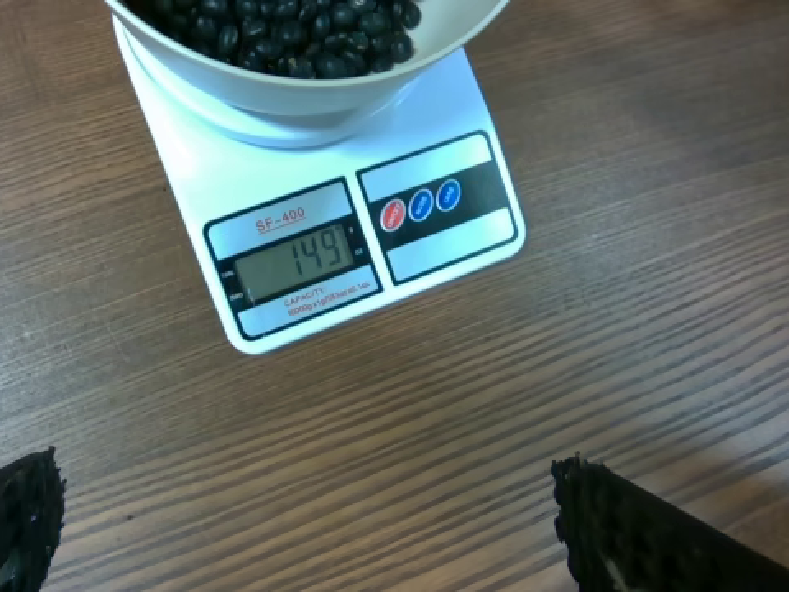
fingers to the scale seen at (x=452, y=245) how far
Answer:
178 mm
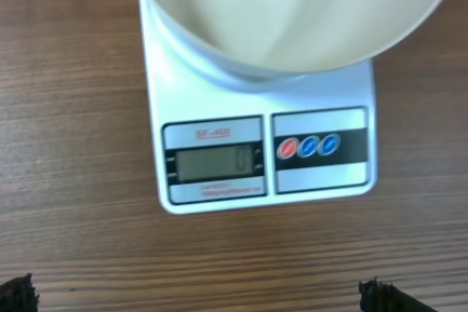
fingers to the scale seen at (x=267, y=164) how far
Answer:
154 mm
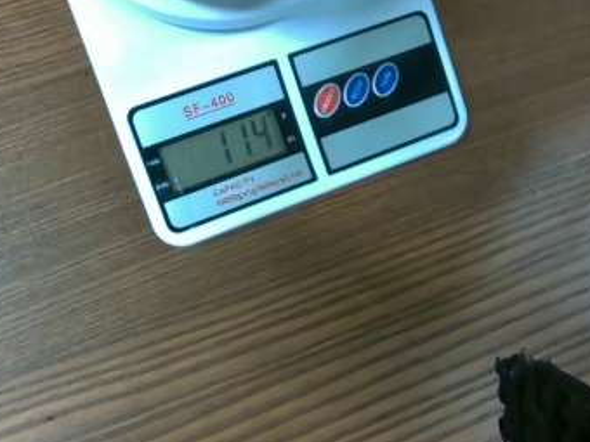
fingers to the scale seen at (x=287, y=115) how far
Answer:
162 mm
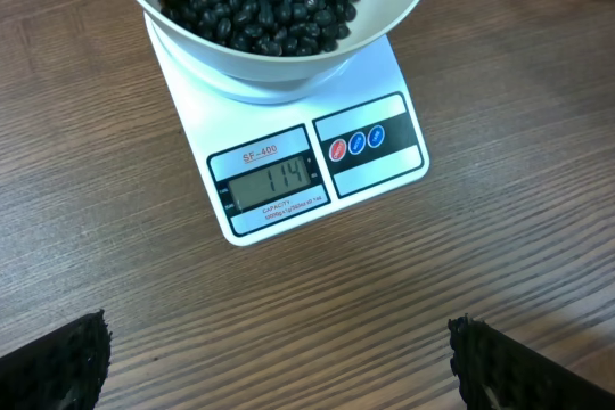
fingers to the display seen at (x=269, y=186) how far
Answer:
152 mm
